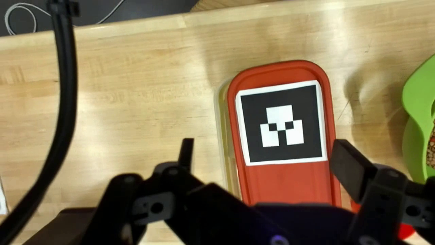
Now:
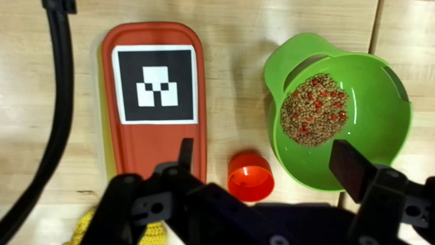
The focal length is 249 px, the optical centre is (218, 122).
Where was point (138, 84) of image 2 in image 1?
[261, 125]
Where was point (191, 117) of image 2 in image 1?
[320, 155]
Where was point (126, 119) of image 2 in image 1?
[250, 160]
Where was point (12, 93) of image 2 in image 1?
[139, 141]
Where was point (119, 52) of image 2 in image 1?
[241, 96]
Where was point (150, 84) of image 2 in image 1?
[274, 124]
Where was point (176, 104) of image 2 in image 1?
[302, 142]
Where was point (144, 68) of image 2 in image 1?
[267, 109]
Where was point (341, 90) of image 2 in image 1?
out of view
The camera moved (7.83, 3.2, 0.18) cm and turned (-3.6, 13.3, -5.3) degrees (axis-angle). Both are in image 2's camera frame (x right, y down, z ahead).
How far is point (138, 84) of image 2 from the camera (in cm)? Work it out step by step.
Same point in image 1: (261, 125)
Lens distortion: small
Corrected for the turn = (261, 125) rotated by (3.6, -13.3, 5.3) degrees = (203, 111)
Disparity in x = 203 − 138 = 65 px
Pixels from centre = 203 − 218 = -15 px
Depth = (focal length × move right − pixels from centre × move ahead) ÷ disparity = (249 × 7.83 − (-15) × 0.18) ÷ 65 = (1949.67 − (-2.7)) ÷ 65 = 1952.37 ÷ 65 = 30.0 cm
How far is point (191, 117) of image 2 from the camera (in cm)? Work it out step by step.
Same point in image 1: (320, 155)
Lens distortion: small
Corrected for the turn = (320, 155) rotated by (3.6, -13.3, 5.3) degrees = (254, 144)
Disparity in x = 254 − 191 = 63 px
Pixels from centre = 254 − 218 = 36 px
Depth = (focal length × move right − pixels from centre × move ahead) ÷ disparity = (249 × 7.83 − 36 × 0.18) ÷ 63 = (1949.67 − 6.48) ÷ 63 = 1943.19 ÷ 63 = 30.8 cm
